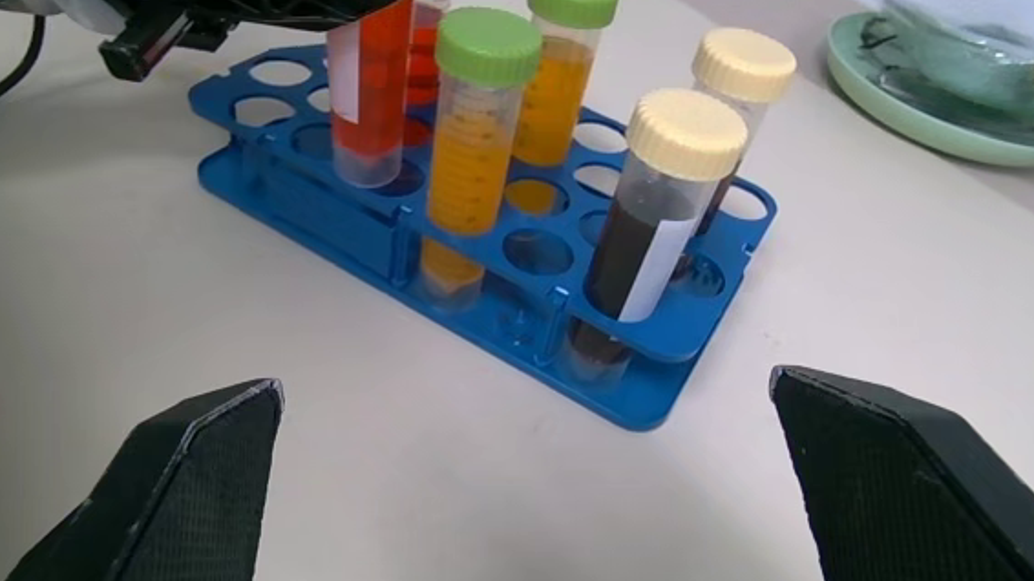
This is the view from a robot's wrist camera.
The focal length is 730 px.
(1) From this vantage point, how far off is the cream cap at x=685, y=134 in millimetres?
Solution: The camera's distance to the cream cap at x=685, y=134 comes out to 209 millimetres.
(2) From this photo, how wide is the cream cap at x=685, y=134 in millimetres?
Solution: The span of the cream cap at x=685, y=134 from edge to edge is 33 millimetres.
